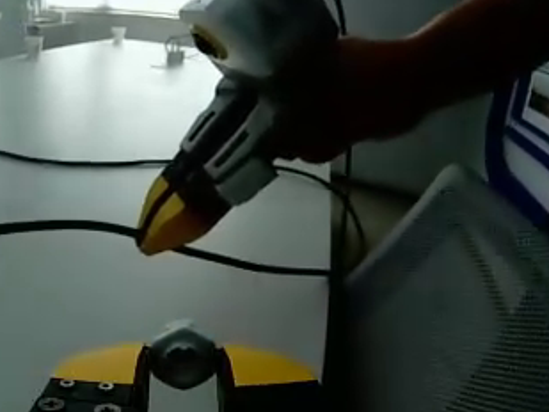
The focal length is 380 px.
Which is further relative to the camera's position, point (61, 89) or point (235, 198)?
point (61, 89)

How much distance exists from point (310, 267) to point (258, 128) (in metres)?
0.218

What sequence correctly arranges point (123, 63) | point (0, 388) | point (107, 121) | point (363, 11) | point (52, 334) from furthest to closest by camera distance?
point (363, 11), point (123, 63), point (107, 121), point (52, 334), point (0, 388)

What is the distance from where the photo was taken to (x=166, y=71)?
3.854 ft

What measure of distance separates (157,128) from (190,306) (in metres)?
0.452

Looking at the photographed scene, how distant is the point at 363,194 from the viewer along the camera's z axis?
251.5 centimetres

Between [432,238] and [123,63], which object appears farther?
[123,63]

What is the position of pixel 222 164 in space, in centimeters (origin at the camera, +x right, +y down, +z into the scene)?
(-3.0, -2.5, 21.9)

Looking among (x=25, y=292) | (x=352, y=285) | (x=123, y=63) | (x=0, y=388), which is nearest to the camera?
(x=0, y=388)

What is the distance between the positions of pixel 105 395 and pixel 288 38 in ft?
0.581

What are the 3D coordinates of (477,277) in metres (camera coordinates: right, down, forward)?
(0.154, 0.054, 0.248)

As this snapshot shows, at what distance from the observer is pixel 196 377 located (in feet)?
0.397

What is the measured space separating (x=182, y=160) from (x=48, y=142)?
1.340ft

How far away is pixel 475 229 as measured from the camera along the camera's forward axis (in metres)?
0.268

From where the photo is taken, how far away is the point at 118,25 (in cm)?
232.1

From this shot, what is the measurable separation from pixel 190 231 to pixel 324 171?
17.44 inches

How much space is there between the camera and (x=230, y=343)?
28.4cm

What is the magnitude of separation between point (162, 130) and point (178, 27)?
2.007 metres

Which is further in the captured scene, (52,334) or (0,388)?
(52,334)

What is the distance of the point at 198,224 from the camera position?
0.733 feet

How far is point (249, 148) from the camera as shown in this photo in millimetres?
213

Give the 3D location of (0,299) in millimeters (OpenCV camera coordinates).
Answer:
(-219, 84, 244)

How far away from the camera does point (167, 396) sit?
226mm
